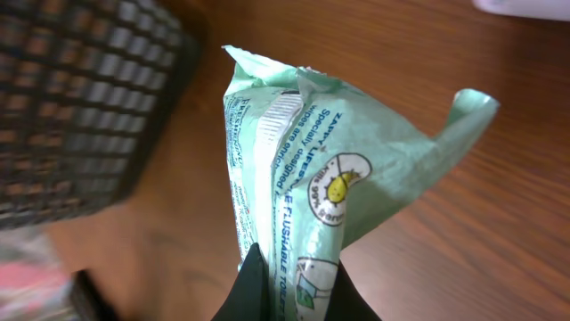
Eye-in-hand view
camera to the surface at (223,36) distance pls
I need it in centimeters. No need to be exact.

About 42 centimeters

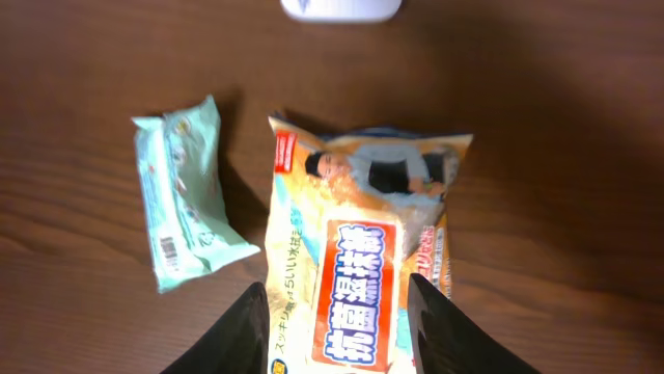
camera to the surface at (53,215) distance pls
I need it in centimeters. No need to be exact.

About 25 centimeters

